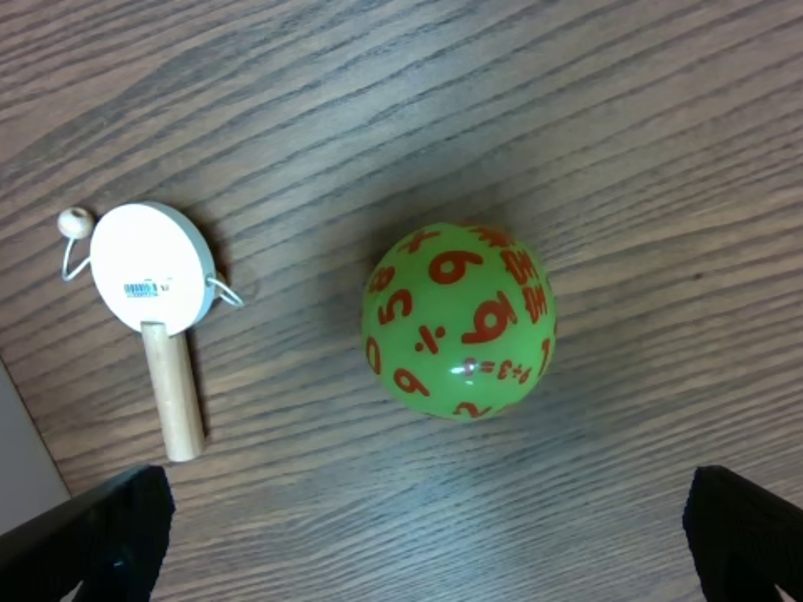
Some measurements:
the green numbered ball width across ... 5.8 cm.
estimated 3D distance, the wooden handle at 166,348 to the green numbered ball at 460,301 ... 12.2 cm.
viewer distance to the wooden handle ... 20.6 cm.
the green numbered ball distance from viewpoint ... 15.3 cm.
